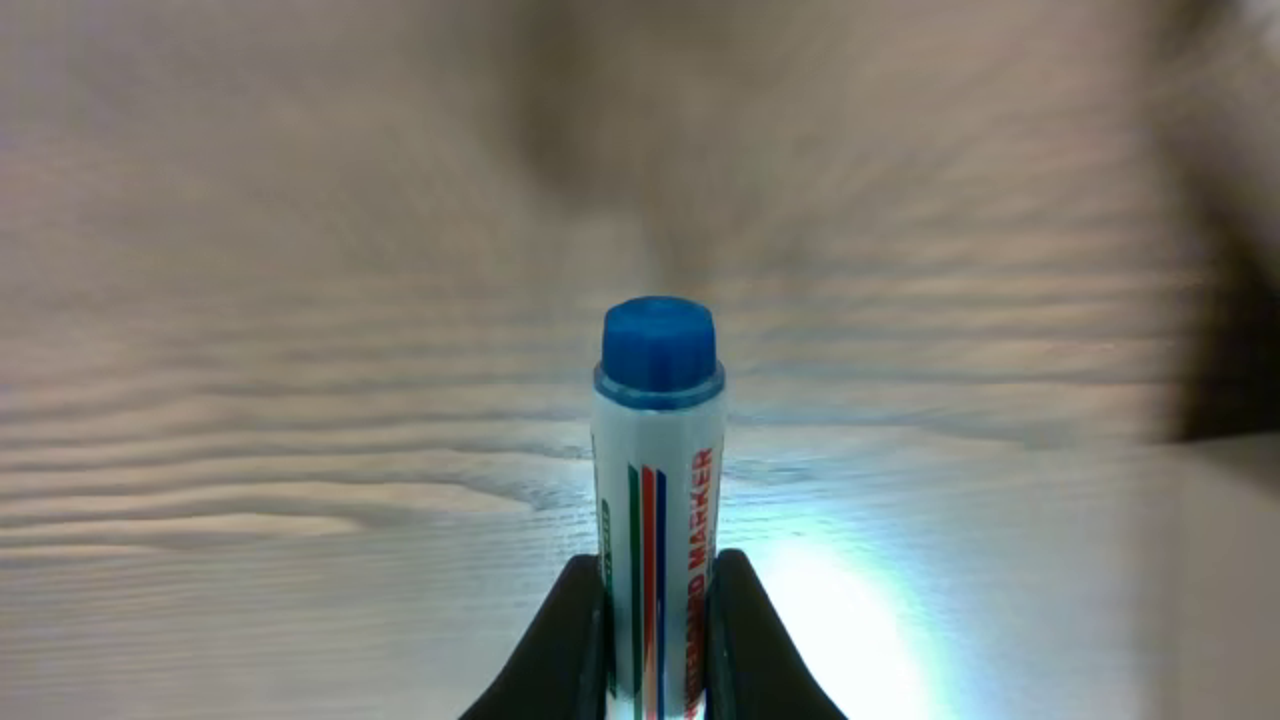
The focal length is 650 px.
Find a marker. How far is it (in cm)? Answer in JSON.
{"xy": [661, 371], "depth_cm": 6.6}
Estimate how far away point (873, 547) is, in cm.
21.4
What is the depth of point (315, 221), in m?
0.201
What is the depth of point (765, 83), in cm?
18.7
